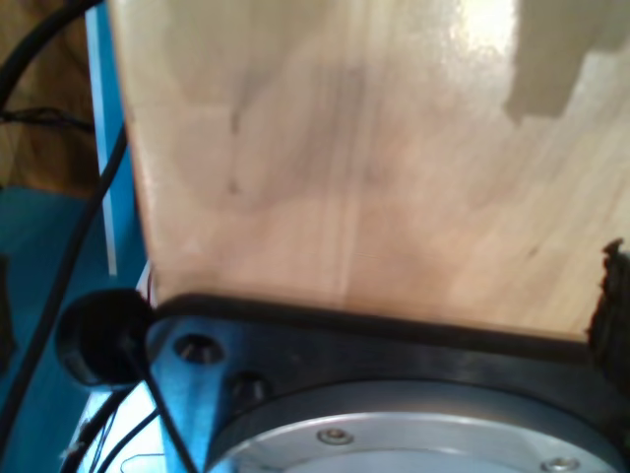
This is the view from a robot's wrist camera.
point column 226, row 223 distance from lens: 12 centimetres
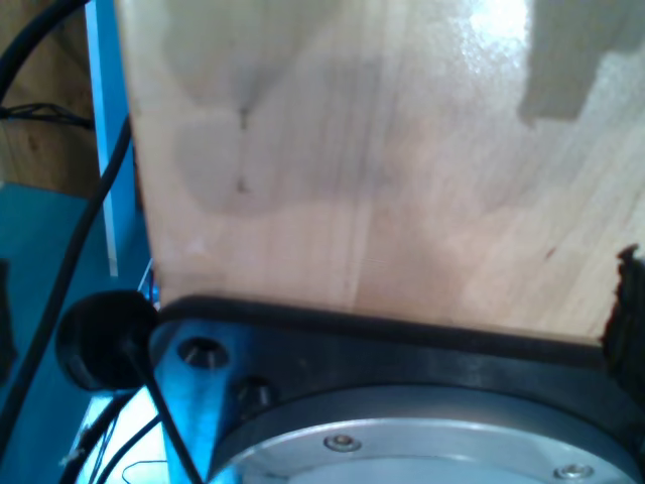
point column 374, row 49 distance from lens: 9 centimetres
